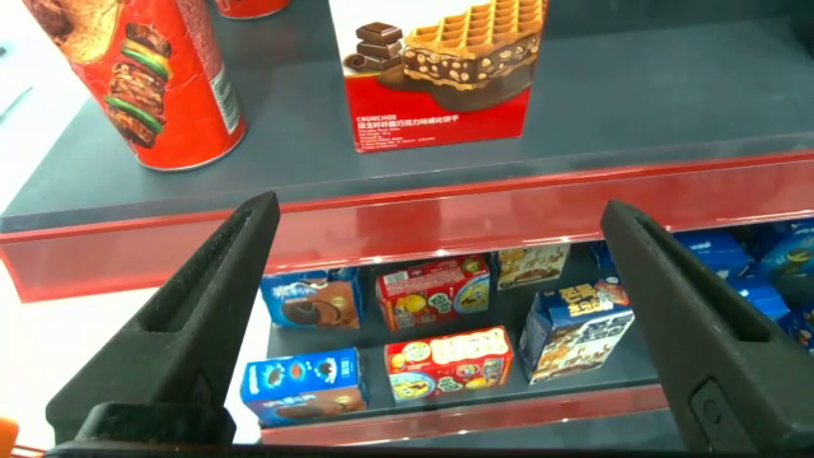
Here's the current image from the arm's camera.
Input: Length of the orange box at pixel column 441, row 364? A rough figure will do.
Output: 14 cm.
